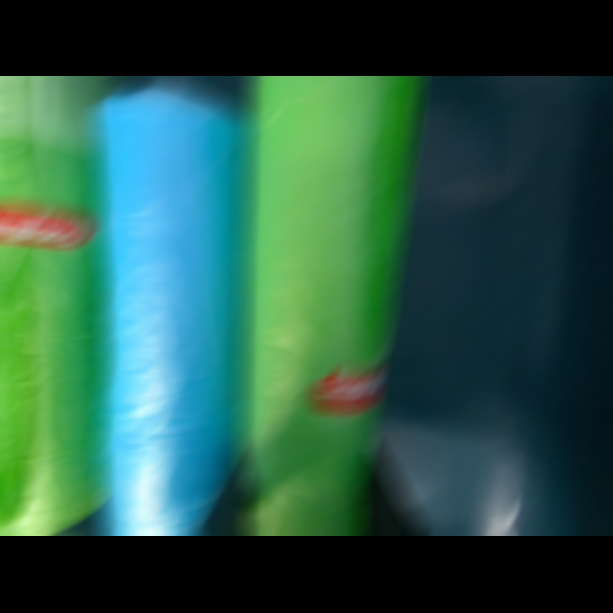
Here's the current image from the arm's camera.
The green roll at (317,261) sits 2.5 in from the camera.
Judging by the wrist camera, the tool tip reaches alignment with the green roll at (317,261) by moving up.
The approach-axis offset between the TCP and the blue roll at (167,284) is 0.3 in.
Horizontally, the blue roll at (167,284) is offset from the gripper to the left.
